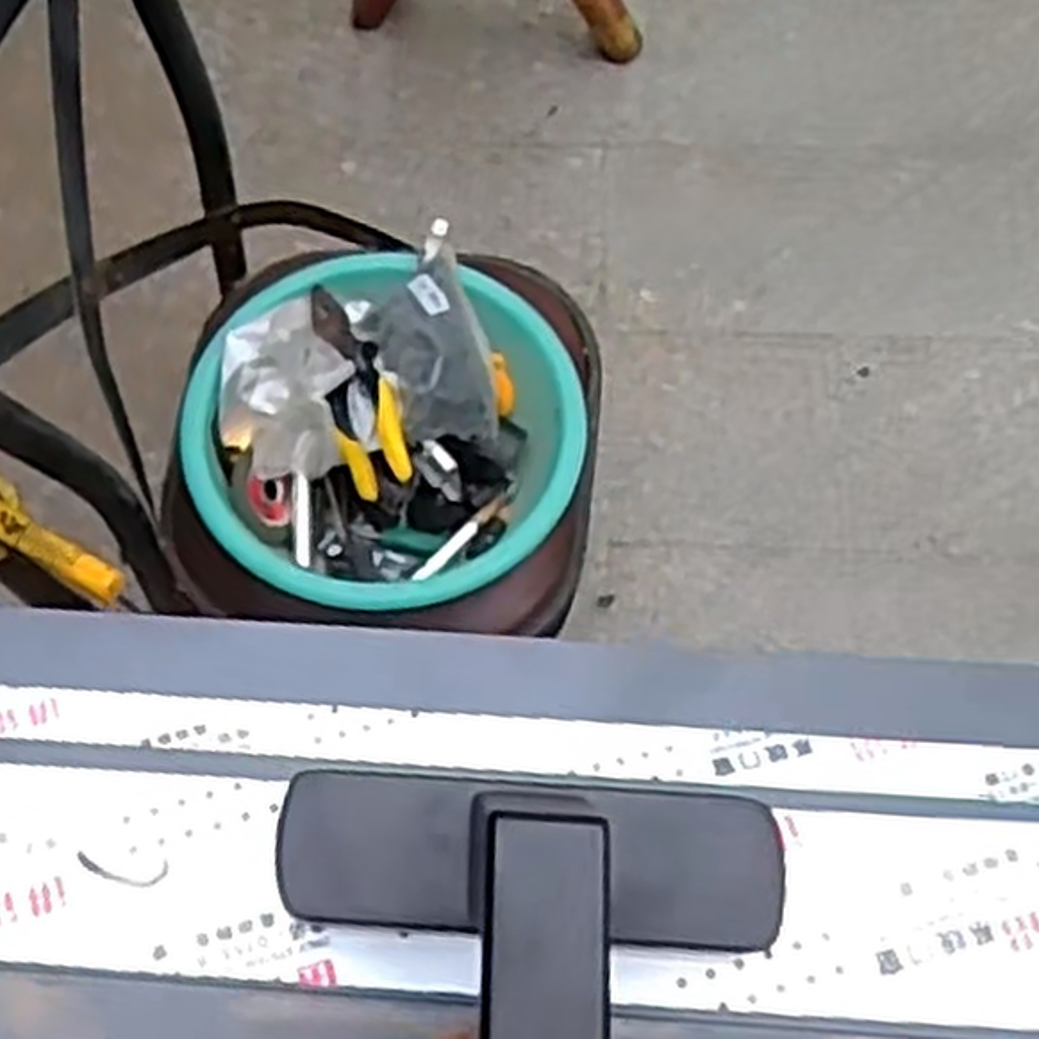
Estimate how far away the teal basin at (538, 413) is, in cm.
110.0
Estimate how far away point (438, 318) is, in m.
1.065
